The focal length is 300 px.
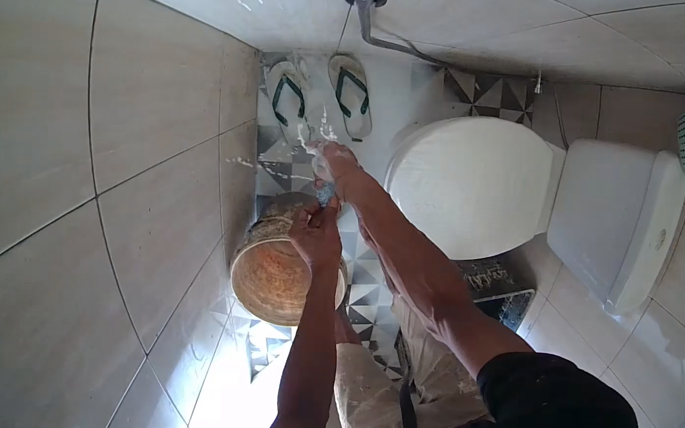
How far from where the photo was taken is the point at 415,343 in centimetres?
60.6

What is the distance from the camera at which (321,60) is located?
85.2 centimetres

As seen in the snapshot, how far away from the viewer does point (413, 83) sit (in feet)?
2.992

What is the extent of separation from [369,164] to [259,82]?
46.8cm

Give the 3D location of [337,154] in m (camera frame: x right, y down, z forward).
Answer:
(-0.008, -0.093, 0.467)

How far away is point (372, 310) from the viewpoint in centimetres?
128.9

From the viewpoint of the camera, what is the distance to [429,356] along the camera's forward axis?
1.808 feet

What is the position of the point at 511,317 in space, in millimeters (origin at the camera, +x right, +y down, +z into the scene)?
(690, 468, 1063)

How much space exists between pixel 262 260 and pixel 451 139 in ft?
2.405

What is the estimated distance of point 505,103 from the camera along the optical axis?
3.043 ft

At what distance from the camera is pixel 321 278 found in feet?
1.463

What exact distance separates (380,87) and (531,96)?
0.627 m

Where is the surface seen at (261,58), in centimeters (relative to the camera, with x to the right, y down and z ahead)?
(-26.6, -49.5, 85.2)

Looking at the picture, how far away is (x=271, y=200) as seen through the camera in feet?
3.425

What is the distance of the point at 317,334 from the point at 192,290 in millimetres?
268

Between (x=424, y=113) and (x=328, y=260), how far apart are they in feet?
2.369

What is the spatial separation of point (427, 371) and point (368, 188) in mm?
402

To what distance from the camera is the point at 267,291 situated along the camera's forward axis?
907 millimetres
